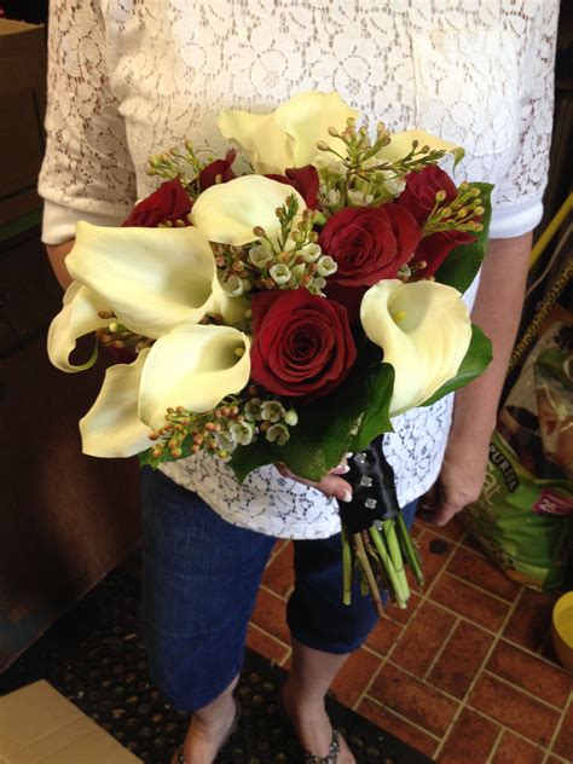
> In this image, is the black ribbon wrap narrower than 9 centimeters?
Yes
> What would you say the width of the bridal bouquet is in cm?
About 29.5 centimeters
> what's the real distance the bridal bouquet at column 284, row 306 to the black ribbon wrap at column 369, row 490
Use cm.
About 19.0 centimeters
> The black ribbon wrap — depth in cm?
About 74.9 centimeters
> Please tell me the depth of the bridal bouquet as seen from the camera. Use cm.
About 61.8 centimeters
